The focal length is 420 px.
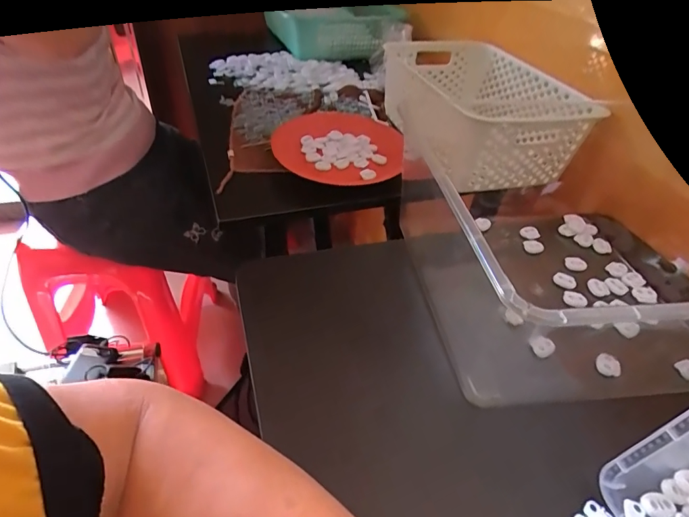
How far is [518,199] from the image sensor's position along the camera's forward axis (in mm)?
632

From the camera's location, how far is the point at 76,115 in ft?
2.121

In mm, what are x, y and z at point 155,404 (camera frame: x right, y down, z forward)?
(-119, 91, 257)

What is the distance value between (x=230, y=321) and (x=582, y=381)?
3.587 feet

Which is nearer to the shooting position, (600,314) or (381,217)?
(600,314)

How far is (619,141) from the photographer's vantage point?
530 mm

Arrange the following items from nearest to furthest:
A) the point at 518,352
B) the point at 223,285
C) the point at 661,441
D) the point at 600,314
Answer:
the point at 600,314 → the point at 661,441 → the point at 518,352 → the point at 223,285

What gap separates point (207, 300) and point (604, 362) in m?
1.160

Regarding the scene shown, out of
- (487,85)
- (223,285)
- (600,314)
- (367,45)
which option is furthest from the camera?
(223,285)

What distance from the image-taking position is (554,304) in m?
0.438

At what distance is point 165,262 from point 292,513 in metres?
0.686

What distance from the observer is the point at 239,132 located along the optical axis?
26.37 inches

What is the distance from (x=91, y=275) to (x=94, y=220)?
0.593 ft

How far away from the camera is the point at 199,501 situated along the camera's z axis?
222 millimetres

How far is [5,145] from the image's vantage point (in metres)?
0.681

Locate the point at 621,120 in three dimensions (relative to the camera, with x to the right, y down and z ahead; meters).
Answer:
(0.338, -0.169, 0.525)

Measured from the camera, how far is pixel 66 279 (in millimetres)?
853

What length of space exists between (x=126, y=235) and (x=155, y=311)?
0.342 metres

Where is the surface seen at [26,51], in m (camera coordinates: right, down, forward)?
(-0.306, -0.200, 0.389)

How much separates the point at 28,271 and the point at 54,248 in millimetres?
108

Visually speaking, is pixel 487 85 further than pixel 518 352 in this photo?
Yes

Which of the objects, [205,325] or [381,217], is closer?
[381,217]

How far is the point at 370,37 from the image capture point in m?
1.019
